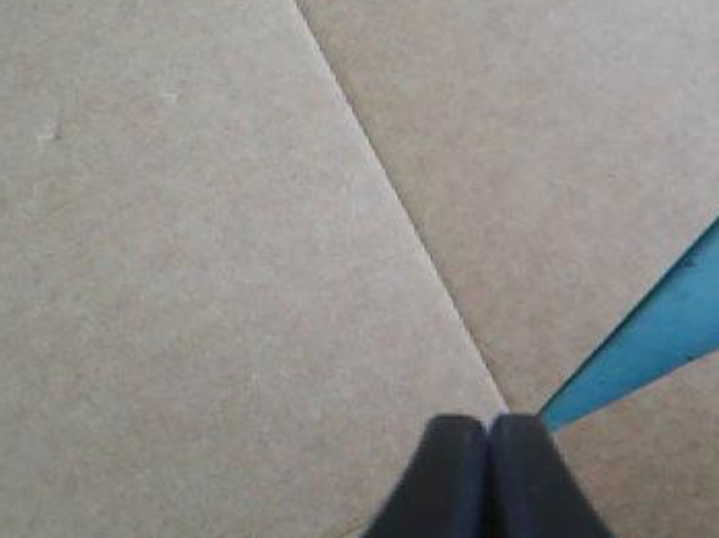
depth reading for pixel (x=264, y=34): 23.9 centimeters
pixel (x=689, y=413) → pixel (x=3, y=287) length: 16.1 centimeters
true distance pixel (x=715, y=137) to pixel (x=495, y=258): 5.3 centimeters
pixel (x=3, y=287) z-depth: 25.4 centimeters
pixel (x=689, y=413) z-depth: 20.1 centimeters
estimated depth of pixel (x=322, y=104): 23.2 centimeters
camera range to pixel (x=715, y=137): 20.4 centimeters
